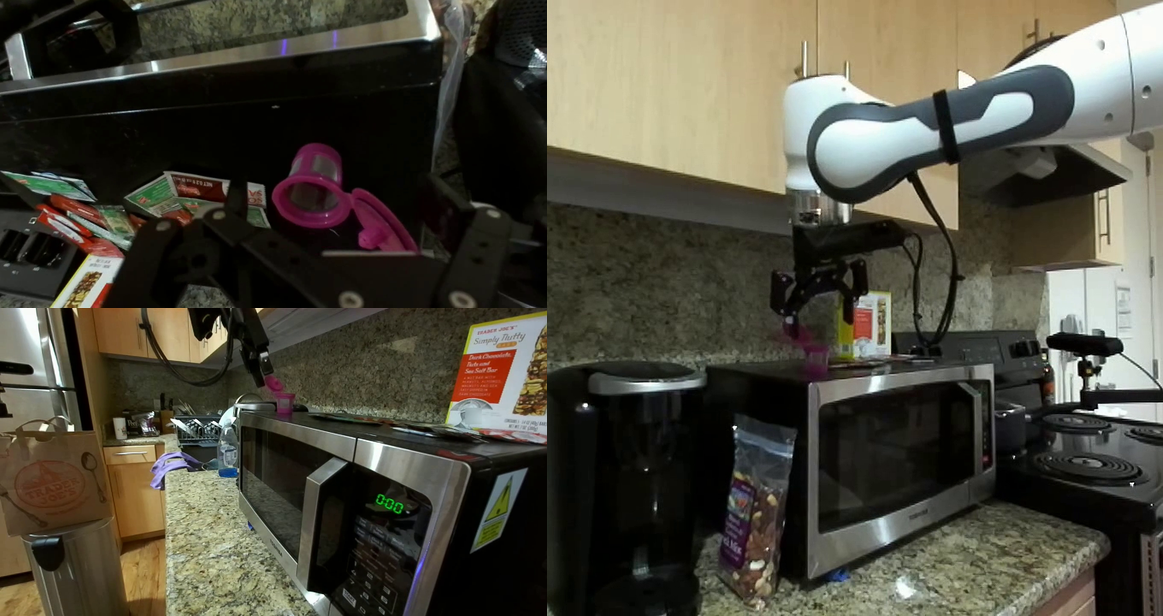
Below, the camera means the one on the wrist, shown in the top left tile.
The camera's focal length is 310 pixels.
> Does point (119, 221) or the packets @ (200, 189) sit farther from the camera?
Point (119, 221)
> Does point (109, 293) or point (199, 74) sit farther from the camera?
Point (199, 74)
> Does point (424, 29) or point (178, 34) sit farther from the camera?
Point (178, 34)
> Does point (440, 269) or point (367, 161) sit farther from the camera?
Point (367, 161)
